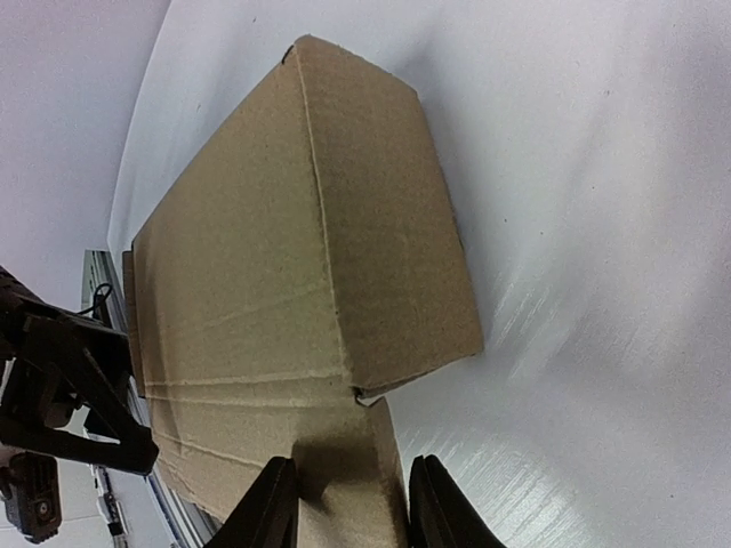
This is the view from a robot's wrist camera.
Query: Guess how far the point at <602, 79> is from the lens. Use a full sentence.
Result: The range from the camera to the point at <602, 79> is 3.4 inches.
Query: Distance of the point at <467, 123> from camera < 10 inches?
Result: yes
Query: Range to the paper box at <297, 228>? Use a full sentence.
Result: The estimated depth of the paper box at <297, 228> from the camera is 3.6 inches.
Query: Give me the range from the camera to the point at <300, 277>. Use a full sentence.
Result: In camera coordinates, the point at <300, 277> has a depth of 3.6 inches.
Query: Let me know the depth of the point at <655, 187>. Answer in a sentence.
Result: The distance from the camera to the point at <655, 187> comes out to 3.1 inches.
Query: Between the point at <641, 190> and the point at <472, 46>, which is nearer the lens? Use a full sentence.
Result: Weighing the point at <472, 46> against the point at <641, 190> for camera distance, the nearer is the point at <641, 190>.
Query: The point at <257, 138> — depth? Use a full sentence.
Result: The camera sees the point at <257, 138> at a depth of 4.2 inches.
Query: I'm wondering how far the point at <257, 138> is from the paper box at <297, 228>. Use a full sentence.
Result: Going straight from the paper box at <297, 228> to the point at <257, 138> covers 1.4 inches.
